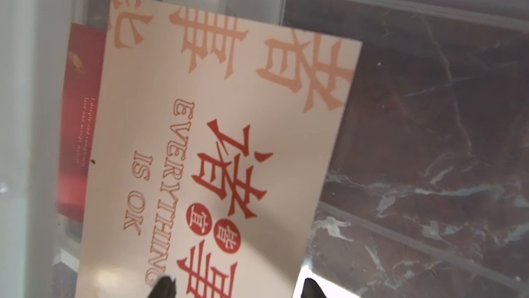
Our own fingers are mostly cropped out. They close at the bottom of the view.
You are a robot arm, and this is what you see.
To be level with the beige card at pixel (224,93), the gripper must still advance 3.8 cm.
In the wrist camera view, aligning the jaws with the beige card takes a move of 0.4 cm left and 4.4 cm up.
